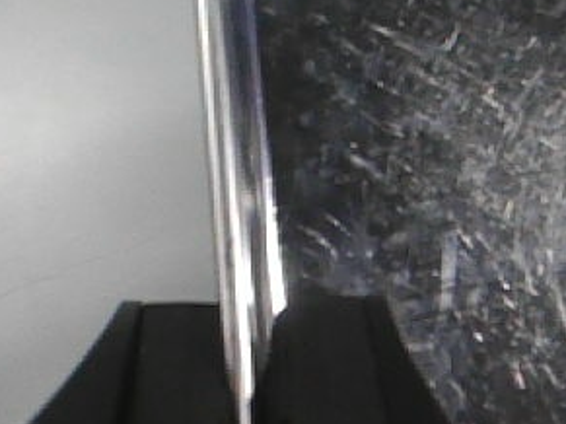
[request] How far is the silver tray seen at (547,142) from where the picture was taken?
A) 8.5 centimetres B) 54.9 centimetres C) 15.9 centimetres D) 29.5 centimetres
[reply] C
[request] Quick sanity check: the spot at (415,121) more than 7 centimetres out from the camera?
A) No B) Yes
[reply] B
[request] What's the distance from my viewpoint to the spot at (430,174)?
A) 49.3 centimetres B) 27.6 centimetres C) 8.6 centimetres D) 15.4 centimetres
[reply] D
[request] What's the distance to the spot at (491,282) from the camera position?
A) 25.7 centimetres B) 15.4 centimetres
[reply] B
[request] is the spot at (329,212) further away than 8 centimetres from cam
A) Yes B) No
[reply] A
